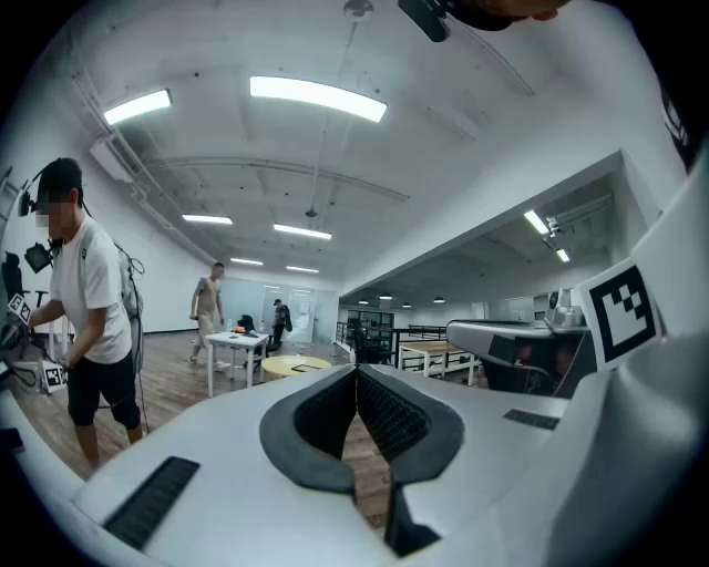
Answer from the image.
From the camera, how far is the surface at (438, 228)? -> Close to 7.1 ft.
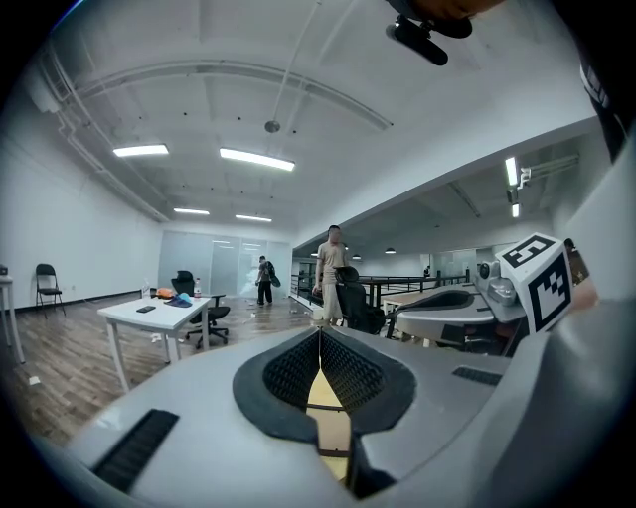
From the camera, how far is the surface at (299, 181)? -> Close to 13.5 ft.
